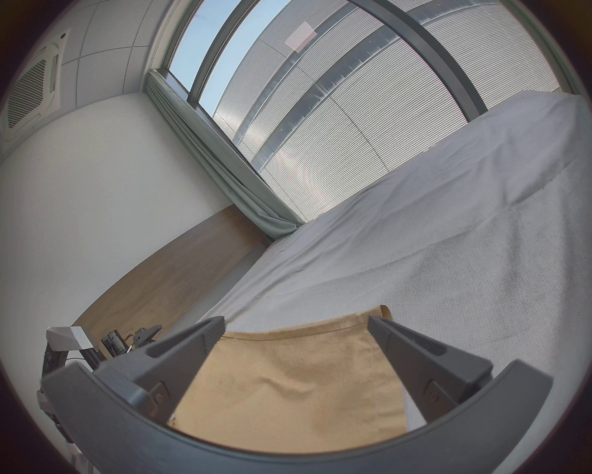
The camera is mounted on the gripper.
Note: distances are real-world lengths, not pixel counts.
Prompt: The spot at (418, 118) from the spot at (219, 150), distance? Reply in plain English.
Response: The spot at (219, 150) lies at a distance from the spot at (418, 118) of about 129.5 centimeters.

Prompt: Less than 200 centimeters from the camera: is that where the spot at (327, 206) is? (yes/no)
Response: yes

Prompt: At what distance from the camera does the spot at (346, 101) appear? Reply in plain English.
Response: The distance between the lens and the spot at (346, 101) is 70.0 centimeters.

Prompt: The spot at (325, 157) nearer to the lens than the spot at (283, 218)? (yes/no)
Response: yes

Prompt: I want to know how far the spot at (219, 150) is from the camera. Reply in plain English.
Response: In camera coordinates, the spot at (219, 150) has a depth of 103.2 centimeters.

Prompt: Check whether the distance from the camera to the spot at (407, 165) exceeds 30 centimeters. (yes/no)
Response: yes

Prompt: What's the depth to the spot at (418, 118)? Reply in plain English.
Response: Relative to the camera, the spot at (418, 118) sits at a depth of 58.2 centimeters.

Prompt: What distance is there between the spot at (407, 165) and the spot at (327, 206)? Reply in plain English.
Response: Between the spot at (407, 165) and the spot at (327, 206), the distance is 58.8 centimeters.

